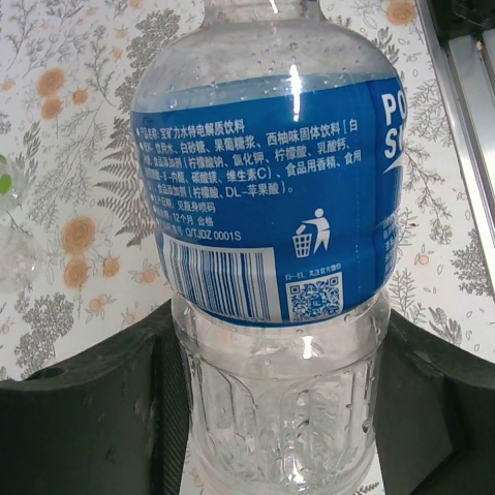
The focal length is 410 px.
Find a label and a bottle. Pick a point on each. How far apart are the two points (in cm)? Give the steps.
Label: at (274, 192), depth ≈ 7.6 cm
Bottle: at (270, 115), depth ≈ 7.1 cm
Offset in the image plane ≈ 1.3 cm
Depth offset = 7.6 - 7.1 = 0.5 cm
Straight-line distance = √(offset in the image plane² + depth offset²) = √(1.3² + 0.5²) = 1.4 cm
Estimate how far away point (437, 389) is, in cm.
7.1
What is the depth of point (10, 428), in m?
0.049
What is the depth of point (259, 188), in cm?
7.6
